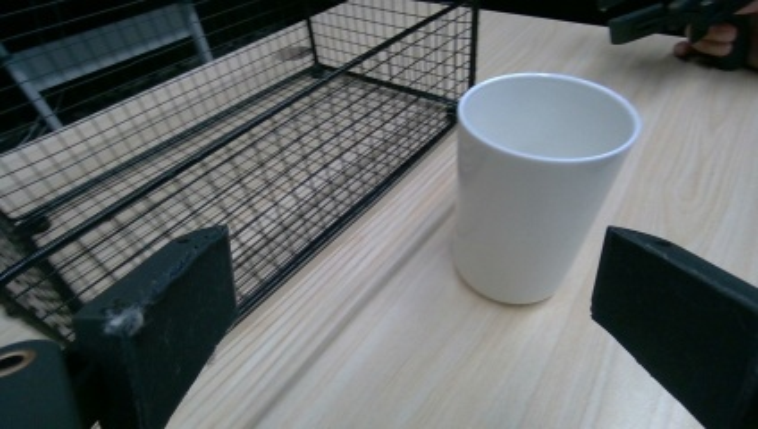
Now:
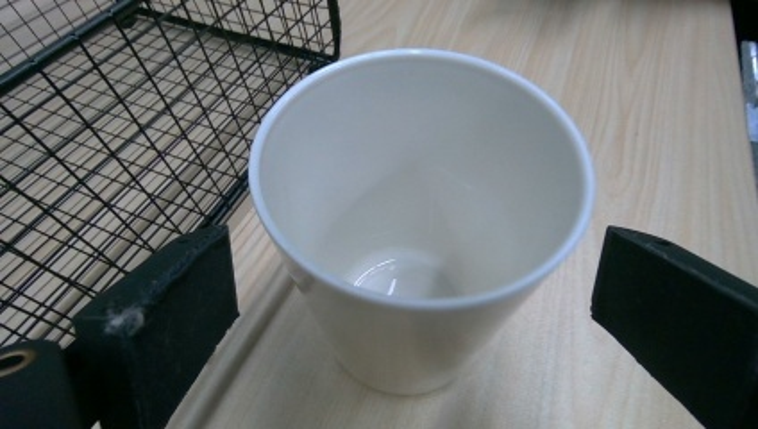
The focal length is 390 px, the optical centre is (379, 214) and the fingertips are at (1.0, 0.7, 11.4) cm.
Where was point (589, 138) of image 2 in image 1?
[668, 172]
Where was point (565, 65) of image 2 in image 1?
[653, 121]
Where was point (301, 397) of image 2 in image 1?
[433, 299]
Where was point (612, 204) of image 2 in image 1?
[683, 218]
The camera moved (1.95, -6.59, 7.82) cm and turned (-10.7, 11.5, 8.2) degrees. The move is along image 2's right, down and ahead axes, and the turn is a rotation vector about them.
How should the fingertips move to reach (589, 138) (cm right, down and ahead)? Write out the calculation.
In image 1: (668, 172)
Lens distortion: small
Without the rotation = (668, 172) rotated by (10.7, -11.5, -8.2) degrees = (558, 72)
Disparity in y = 72 − 138 = -66 px
Pixels from centre = 72 − 214 = -142 px
Depth = (focal length × move down − pixels from centre × move ahead) ÷ disparity = (390 × (-6.59) − (-142) × 7.82) ÷ (-66) = (-2570.1 − (-1110.44)) ÷ (-66) = -1459.66 ÷ (-66) = 22.1 cm
Right of the camera = (x − centre x) × depth ÷ focal length = (589 − 379) × 22.1 ÷ 390 = 11.9 cm
Down from the camera = (y − centre y) × depth ÷ focal length = (138 − 214) × 22.1 ÷ 390 = -4.3 cm
Offset = (right, down, depth) − fingertips = (11.9, -4.3, 22.1) − (1.0, 0.7, 11.4) = (10.9, -5.0, 10.7) cm
Between the fingers? no
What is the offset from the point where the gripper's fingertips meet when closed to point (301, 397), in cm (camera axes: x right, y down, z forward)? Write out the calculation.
In image 1: (433, 299)
Lens distortion: small
Without the rotation = (433, 299) rotated by (10.7, -11.5, -8.2) degrees = (360, 222)
Disparity in y = 222 − 397 = -175 px
Pixels from centre = 222 − 214 = 8 px
Depth = (focal length × move down − pixels from centre × move ahead) ÷ disparity = (390 × (-6.59) − 8 × 7.82) ÷ (-175) = (-2570.1 − 62.56) ÷ (-175) = -2632.66 ÷ (-175) = 15.0 cm
Right of the camera = (x − centre x) × depth ÷ focal length = (301 − 379) × 15.0 ÷ 390 = -3.0 cm
Down from the camera = (y − centre y) × depth ÷ focal length = (397 − 214) × 15.0 ÷ 390 = 7.0 cm
Offset = (right, down, depth) − fingertips = (-3.0, 7.0, 15.0) − (1.0, 0.7, 11.4) = (-4.0, 6.3, 3.6) cm
Between the fingers? no
